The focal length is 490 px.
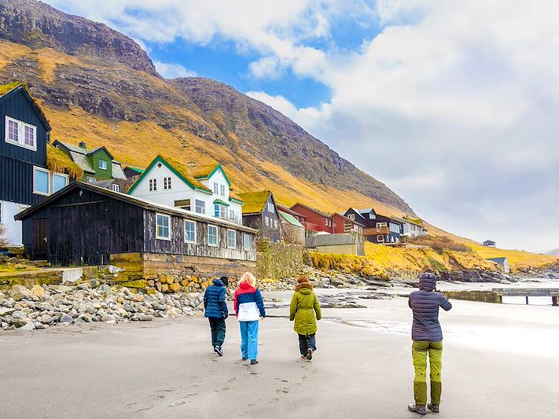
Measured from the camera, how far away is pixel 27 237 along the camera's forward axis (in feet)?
101

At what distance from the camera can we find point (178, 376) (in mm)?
9142

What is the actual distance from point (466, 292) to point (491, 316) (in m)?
26.3

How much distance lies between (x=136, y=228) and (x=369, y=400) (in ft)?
73.9

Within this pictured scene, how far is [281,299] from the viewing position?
107 feet

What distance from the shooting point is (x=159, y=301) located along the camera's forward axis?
2360 centimetres

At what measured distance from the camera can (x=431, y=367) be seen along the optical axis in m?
7.34

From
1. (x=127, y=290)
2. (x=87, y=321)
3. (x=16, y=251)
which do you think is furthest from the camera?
(x=16, y=251)

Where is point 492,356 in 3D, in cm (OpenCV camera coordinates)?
(525, 363, 1192)

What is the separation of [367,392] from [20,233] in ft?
106

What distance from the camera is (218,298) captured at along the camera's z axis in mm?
11615

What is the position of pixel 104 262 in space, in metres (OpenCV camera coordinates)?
(-10.27, 3.09, 28.53)

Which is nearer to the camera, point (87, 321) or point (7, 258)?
point (87, 321)

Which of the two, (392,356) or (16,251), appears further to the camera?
(16,251)

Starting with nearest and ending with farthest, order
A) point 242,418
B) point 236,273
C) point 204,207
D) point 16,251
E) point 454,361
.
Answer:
point 242,418, point 454,361, point 16,251, point 236,273, point 204,207

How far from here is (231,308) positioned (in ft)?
81.4

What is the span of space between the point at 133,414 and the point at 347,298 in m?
30.6

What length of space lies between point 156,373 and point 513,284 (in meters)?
79.6

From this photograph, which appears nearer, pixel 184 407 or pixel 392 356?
pixel 184 407

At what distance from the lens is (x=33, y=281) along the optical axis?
22619 millimetres

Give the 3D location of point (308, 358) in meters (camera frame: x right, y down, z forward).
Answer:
(0.66, 3.36, 10.96)

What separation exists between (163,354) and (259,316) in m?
2.52

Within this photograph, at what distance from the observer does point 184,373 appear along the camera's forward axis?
9.43 metres
